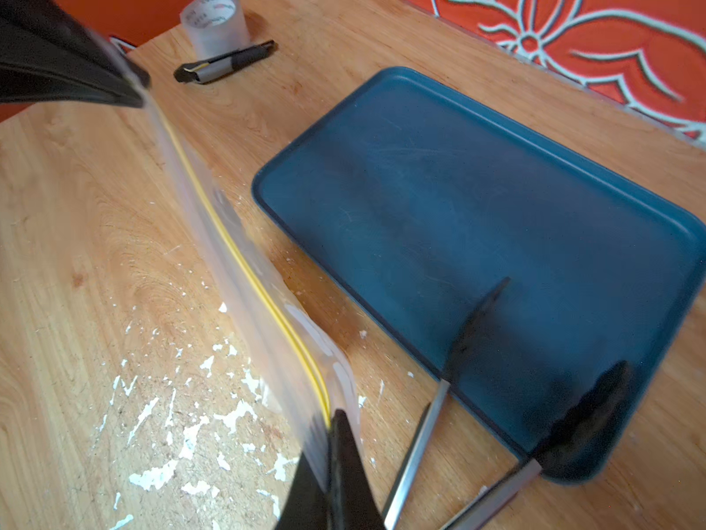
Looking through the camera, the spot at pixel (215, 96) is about 16.2in away.
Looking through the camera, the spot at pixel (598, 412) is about 9.3in away.
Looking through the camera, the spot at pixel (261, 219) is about 12.7in away.
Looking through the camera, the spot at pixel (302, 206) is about 12.8in away.
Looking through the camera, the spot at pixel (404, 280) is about 11.3in away.
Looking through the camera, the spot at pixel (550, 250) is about 11.7in away.
